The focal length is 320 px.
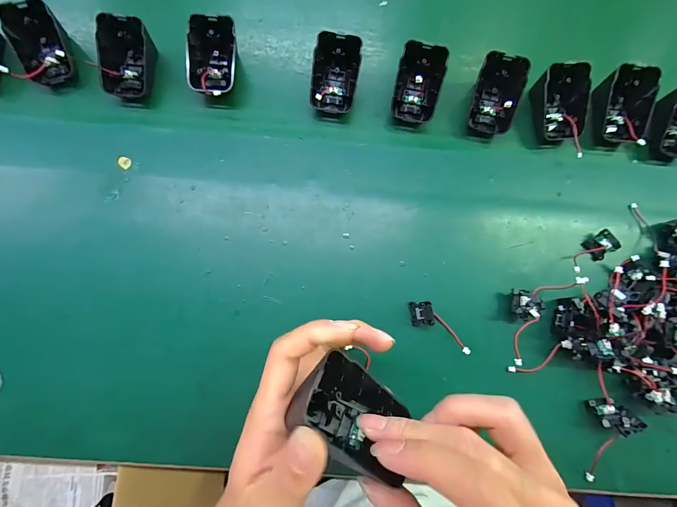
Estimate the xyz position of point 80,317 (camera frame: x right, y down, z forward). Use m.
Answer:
(-0.232, 0.057, 0.287)

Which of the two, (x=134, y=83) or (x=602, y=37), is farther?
(x=602, y=37)

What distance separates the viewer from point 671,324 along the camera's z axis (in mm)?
262

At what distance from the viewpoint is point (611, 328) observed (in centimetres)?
25.7

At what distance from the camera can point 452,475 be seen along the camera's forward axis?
0.134 meters

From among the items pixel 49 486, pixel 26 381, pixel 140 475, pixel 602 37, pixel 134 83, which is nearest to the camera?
pixel 26 381

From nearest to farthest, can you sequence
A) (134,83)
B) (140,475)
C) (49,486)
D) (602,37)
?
(134,83) → (140,475) → (49,486) → (602,37)

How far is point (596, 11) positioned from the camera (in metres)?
0.669

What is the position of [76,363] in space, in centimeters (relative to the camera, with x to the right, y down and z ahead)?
(-23.0, 9.7, 28.1)

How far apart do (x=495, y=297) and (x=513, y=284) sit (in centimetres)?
2.1

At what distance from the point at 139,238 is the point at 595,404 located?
1.393 ft

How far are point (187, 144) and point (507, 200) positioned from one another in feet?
1.027

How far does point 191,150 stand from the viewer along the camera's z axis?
310 millimetres

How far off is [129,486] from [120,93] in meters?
0.415

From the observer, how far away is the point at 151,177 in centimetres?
29.9

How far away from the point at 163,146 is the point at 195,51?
0.096m

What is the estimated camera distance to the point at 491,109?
32.0 cm

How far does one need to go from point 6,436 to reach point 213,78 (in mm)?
355

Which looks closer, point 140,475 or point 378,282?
point 378,282

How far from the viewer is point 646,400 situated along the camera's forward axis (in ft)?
0.862

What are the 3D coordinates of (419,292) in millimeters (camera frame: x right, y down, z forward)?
(73, 36, 291)

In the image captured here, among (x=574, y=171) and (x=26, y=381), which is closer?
(x=26, y=381)

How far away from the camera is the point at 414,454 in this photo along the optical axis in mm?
145
